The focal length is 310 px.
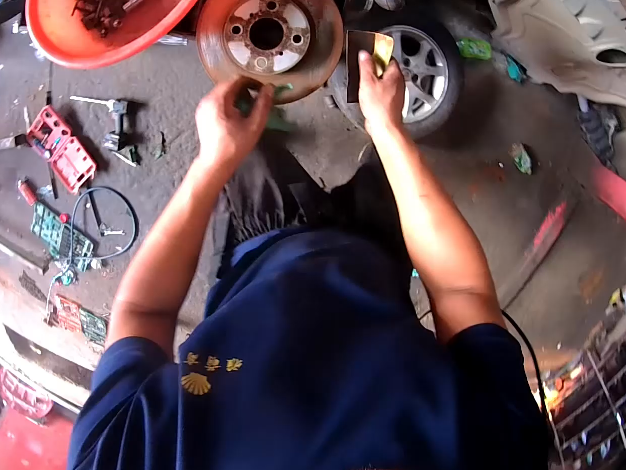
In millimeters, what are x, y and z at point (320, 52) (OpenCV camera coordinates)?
(20, -297, 444)

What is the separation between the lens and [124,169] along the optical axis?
51.39 inches

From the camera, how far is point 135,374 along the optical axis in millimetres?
239

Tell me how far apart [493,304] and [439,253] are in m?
0.102

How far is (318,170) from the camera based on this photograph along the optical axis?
4.585 feet

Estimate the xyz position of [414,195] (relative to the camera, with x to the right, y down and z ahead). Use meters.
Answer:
(0.139, -0.052, 0.402)

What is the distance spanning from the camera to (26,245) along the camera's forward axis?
60.07 inches

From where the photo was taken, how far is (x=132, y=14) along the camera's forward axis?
373mm

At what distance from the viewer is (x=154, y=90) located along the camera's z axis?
3.693ft

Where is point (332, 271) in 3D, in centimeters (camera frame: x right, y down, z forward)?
(2.3, 4.3, 36.0)

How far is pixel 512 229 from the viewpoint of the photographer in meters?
1.658

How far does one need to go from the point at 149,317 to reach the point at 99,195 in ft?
4.634

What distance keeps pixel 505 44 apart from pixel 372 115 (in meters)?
1.110

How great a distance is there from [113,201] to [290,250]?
1.456 metres

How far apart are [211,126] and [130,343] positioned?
0.292 meters

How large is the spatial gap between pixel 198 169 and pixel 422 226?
314 mm

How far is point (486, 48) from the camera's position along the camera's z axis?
1.010 metres

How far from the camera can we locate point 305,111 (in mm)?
1269
